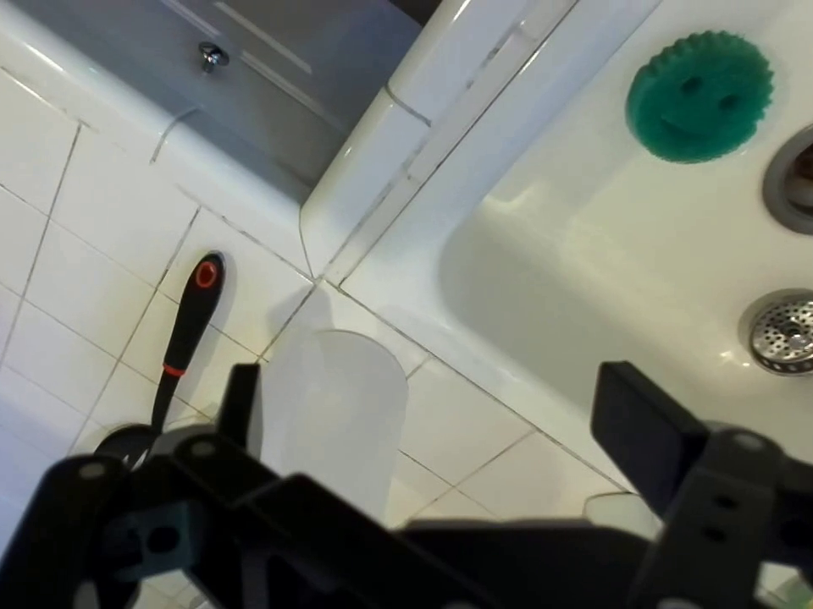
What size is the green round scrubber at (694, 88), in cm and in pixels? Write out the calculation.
Actual size ≈ 10.0 cm
Edge pixels: (665, 47), (735, 147)
Size in pixels = √((735 − 665)² + (147 − 47)²) = 122 px
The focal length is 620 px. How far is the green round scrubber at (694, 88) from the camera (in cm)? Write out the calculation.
Distance from the camera = focal length × actual size ÷ size in pixels = 620 × 10.0 ÷ 122 = 50.8 cm
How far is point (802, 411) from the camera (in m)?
0.646
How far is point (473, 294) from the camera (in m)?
0.537
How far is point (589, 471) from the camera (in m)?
0.540
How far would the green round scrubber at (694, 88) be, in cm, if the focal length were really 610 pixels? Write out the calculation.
Distance from the camera = focal length × actual size ÷ size in pixels = 610 × 10.0 ÷ 122 = 50.0 cm
